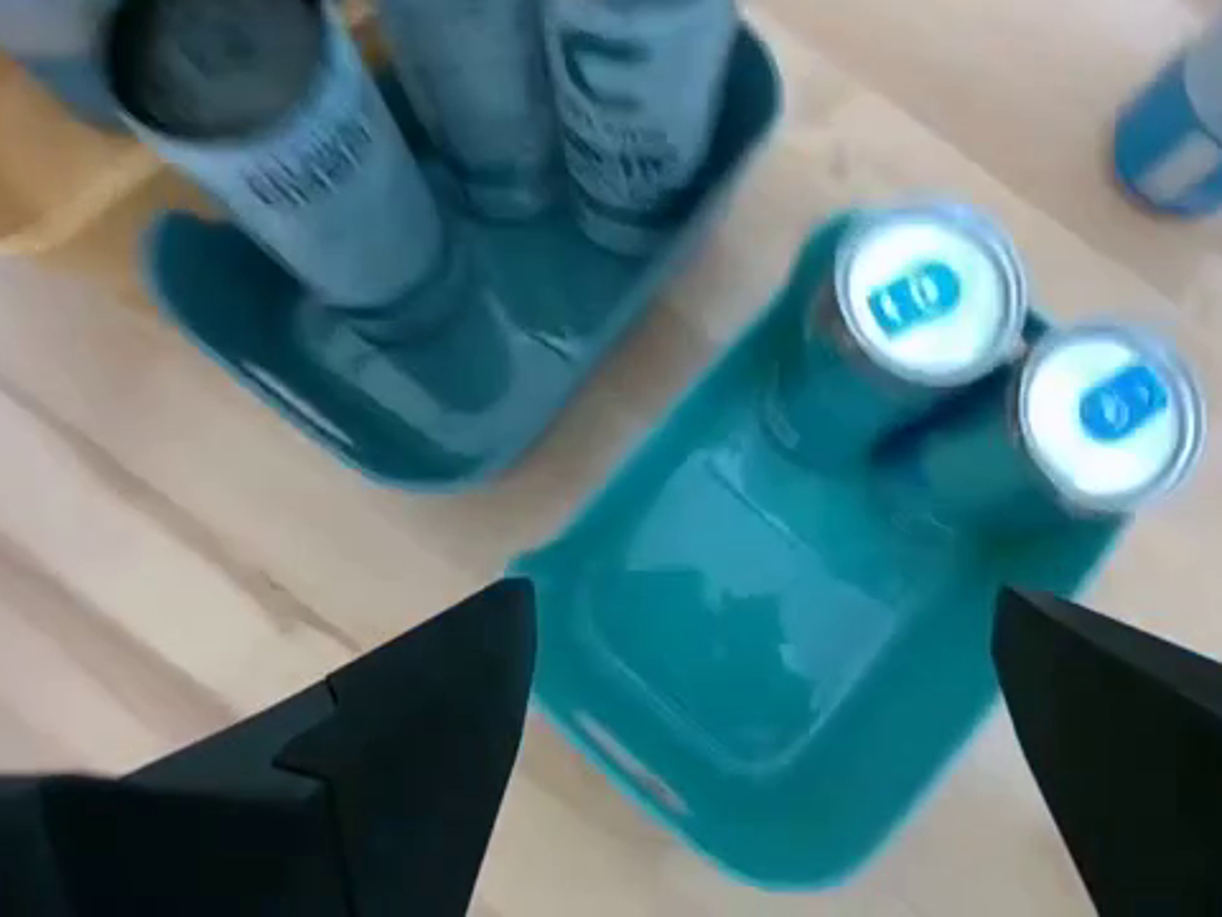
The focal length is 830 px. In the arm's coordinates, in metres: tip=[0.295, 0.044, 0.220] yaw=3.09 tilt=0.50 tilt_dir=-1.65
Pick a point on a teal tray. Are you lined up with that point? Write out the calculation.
Teal tray: at (739, 640)
Going straight down, the gripper lands at: (706, 588)
Error right in the picture: about 0.013 m
Error up in the picture: about -0.020 m
Picture right, in the arm's axes = (cos(yaw), sin(yaw)) = (cos(3.09), sin(3.09)) = (-0.999, 0.052)
Picture up, in the arm's axes = (-sin(yaw), cos(yaw)) = (-0.052, -0.999)
Move = error right * picture right + error up * picture up = 0.013 * (-0.999, 0.052) + (-0.020) * (-0.052, -0.999) = (-0.012, 0.021) m
Target = tip + move = (0.295, 0.044) + (-0.012, 0.021) = (0.283, 0.065) m
Length of the move = sqrt((-0.012)^2 + 0.021^2) = 0.024 m
Lined up (within 0.02 m)? 0.024 >= 0.02, so no
